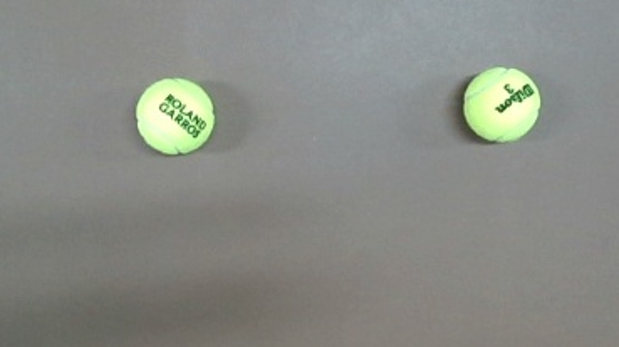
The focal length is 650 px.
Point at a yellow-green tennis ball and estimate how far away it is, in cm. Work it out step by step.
Pixel: (176, 116)
Endpoints: (136, 116), (213, 116)
Apparent size = 213 − 136 = 77 px
Actual size ≈ 6.6 cm
Depth = focal length × actual size / apparent size = 650 × 6.6 / 77 = 55.7 cm
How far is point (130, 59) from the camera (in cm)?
60.9
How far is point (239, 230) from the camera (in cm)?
63.0
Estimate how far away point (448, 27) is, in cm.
62.1
